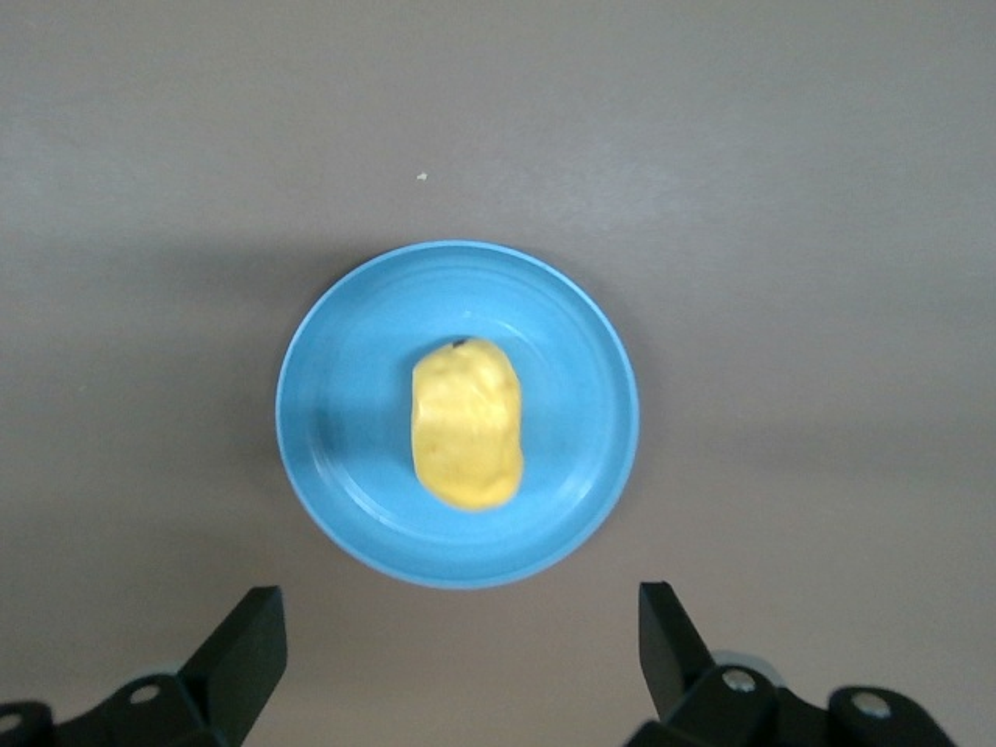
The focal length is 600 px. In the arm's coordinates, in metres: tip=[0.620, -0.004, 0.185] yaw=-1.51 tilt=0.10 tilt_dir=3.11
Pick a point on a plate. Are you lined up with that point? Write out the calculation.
Plate: at (420, 296)
Going straight down, the gripper lands at: (479, 439)
Error right in the picture ~ -0.031 m
Error up in the picture ~ 0.067 m
Picture right, in the arm's axes = (cos(yaw), sin(yaw)) = (cos(-1.51), sin(-1.51)) = (0.061, -0.998)
Picture up, in the arm's axes = (-sin(yaw), cos(yaw)) = (0.998, 0.061)
Move = error right * picture right + error up * picture up = -0.031 * (0.061, -0.998) + 0.067 * (0.998, 0.061) = (0.065, 0.035) m
Goal = tip + move = (0.620, -0.004) + (0.065, 0.035) = (0.685, 0.031) m
Distance to move = sqrt(0.065**2 + 0.035**2) = 0.074 m
Lined up (within 0.02 m)? 0.074 >= 0.02, so no
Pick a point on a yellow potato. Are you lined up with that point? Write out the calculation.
Yellow potato: at (464, 385)
Going straight down, the gripper lands at: (479, 439)
Error right in the picture ~ -0.006 m
Error up in the picture ~ 0.026 m
Picture right, in the arm's axes = (cos(yaw), sin(yaw)) = (cos(-1.51), sin(-1.51)) = (0.061, -0.998)
Picture up, in the arm's axes = (-sin(yaw), cos(yaw)) = (0.998, 0.061)
Move = error right * picture right + error up * picture up = -0.006 * (0.061, -0.998) + 0.026 * (0.998, 0.061) = (0.026, 0.008) m
Goal = tip + move = (0.620, -0.004) + (0.026, 0.008) = (0.646, 0.004) m
Distance to move = sqrt(0.026**2 + 0.008**2) = 0.027 m
Lined up (within 0.02 m)? 0.027 >= 0.02, so no
